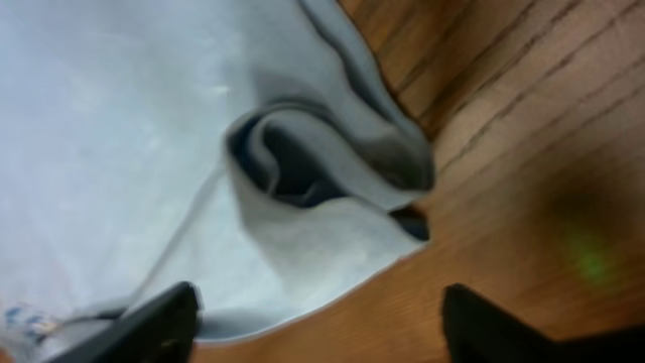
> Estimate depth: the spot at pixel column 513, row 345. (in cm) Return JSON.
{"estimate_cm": 6.1}
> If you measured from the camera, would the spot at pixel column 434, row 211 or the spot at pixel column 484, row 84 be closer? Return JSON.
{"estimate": "spot at pixel column 484, row 84"}
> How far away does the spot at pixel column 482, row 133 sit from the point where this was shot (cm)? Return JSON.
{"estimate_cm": 10.4}
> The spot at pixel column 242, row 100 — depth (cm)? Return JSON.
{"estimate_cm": 11.2}
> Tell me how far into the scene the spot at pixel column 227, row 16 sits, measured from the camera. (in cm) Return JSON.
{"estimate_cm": 9.4}
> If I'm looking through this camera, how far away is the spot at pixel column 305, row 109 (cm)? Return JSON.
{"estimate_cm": 10.8}
